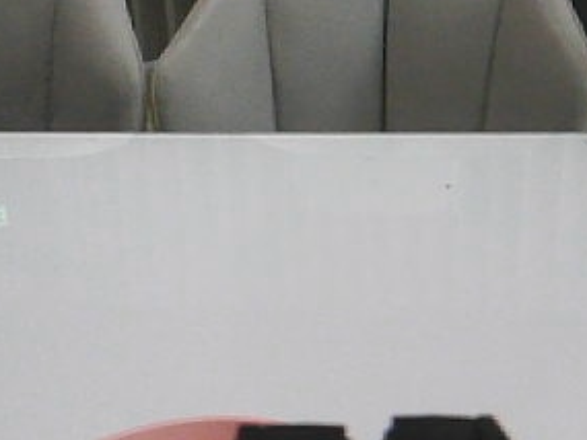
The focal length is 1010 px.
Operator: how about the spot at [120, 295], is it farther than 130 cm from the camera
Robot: no
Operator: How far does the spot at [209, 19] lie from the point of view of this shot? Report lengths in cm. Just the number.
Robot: 111.1
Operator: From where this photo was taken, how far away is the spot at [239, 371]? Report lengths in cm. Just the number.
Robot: 52.5
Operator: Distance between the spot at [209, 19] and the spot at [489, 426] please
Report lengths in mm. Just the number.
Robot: 1037
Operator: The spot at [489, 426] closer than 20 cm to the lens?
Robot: yes
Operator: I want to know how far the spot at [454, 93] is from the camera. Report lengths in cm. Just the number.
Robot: 112.1
